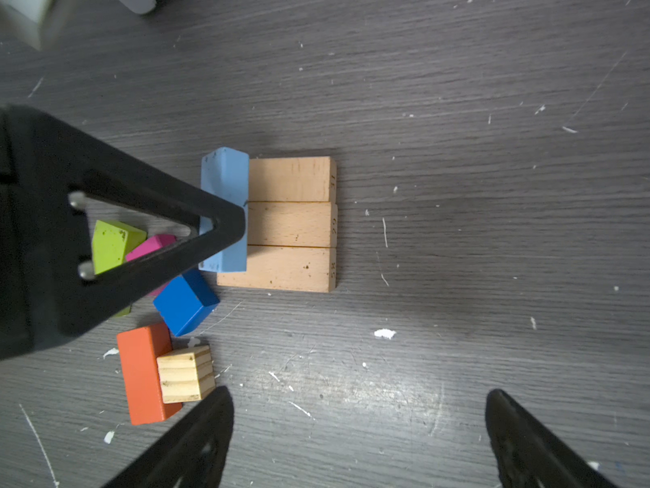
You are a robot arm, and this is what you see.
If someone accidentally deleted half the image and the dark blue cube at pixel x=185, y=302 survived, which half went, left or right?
right
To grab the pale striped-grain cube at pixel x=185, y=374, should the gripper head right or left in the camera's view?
left
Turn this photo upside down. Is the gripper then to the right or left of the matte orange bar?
left
